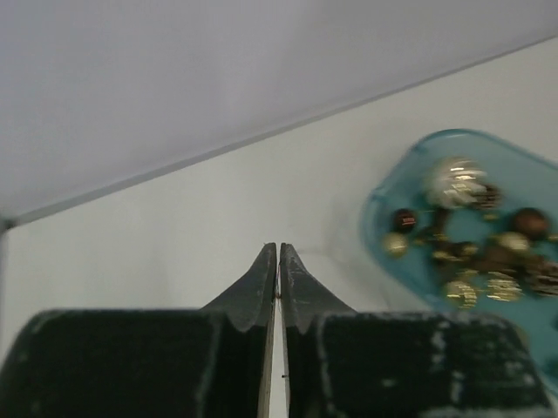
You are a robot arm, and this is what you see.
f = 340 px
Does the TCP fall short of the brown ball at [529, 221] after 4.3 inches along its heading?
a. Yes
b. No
a

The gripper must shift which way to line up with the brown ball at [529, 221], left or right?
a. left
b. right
b

